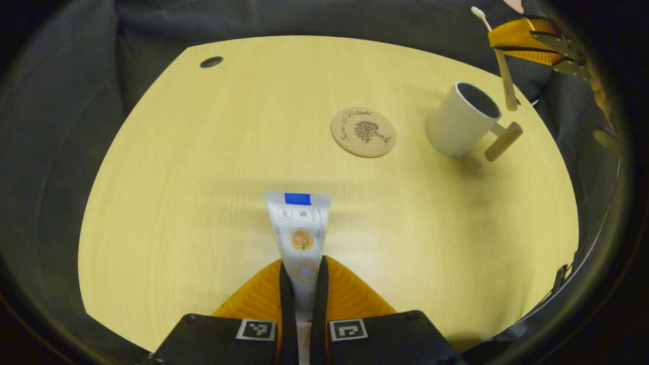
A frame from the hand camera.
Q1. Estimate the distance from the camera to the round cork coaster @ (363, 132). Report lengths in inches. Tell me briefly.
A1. It's about 12.0 inches away.

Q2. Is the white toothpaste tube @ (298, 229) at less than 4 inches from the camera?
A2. no

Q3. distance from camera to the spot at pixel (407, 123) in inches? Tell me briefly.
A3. Approximately 12.9 inches.

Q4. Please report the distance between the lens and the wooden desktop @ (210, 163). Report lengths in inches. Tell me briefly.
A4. Depth: 10.2 inches.

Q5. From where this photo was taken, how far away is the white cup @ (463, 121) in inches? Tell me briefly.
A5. 9.2 inches or so.

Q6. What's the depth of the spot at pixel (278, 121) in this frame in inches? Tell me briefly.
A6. Roughly 11.9 inches from the viewpoint.

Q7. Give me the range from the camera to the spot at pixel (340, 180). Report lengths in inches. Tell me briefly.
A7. Somewhere near 10.6 inches.

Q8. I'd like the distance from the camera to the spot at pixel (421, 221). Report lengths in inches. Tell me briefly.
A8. The spot at pixel (421, 221) sits about 10.0 inches away.

